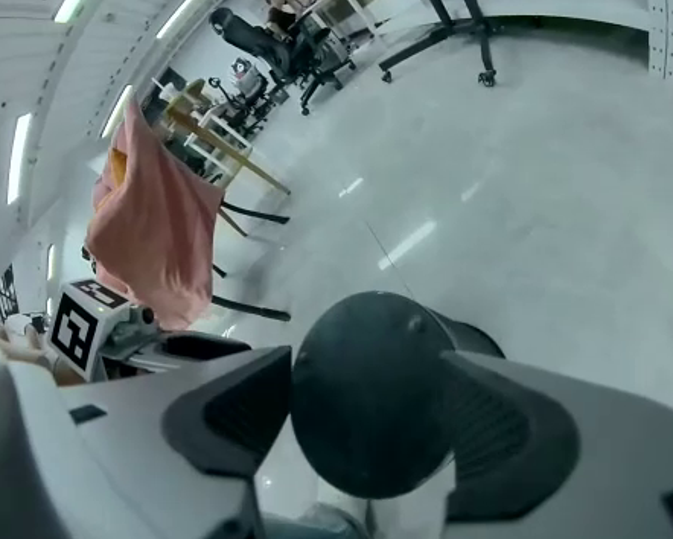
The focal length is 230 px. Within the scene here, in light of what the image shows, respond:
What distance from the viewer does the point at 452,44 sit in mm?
788

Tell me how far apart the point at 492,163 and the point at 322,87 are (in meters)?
2.349

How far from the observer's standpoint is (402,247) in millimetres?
559

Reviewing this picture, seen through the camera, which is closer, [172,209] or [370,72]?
[172,209]

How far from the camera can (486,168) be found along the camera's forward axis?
463mm

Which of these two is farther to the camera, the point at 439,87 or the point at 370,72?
the point at 370,72

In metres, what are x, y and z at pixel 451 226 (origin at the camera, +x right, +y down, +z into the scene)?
(0.265, -0.098, 0.483)

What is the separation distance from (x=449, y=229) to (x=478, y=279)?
5.62 inches

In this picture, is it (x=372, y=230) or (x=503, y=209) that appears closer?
(x=503, y=209)

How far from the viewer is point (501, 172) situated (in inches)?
16.92

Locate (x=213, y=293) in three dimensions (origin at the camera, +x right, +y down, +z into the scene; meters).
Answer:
(-0.754, 0.153, 1.360)

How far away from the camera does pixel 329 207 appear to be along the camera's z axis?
0.866 metres

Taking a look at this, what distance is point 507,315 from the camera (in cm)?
34.0

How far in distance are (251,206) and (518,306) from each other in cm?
161.3

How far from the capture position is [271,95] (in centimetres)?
325.8

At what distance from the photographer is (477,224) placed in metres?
0.438

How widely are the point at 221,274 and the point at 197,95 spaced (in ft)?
3.246
